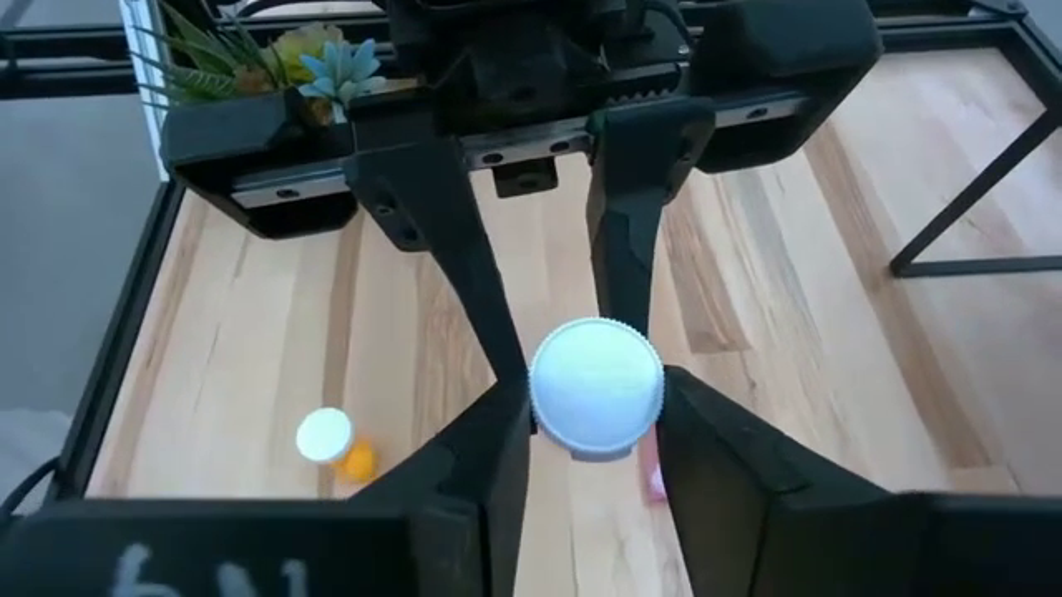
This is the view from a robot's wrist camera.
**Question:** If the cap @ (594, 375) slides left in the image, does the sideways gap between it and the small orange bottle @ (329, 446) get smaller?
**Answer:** yes

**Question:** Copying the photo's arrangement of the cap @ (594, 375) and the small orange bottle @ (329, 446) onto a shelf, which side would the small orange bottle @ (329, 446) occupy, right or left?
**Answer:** left

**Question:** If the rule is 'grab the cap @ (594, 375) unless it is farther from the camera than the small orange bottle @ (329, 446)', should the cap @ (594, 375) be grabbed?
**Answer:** yes

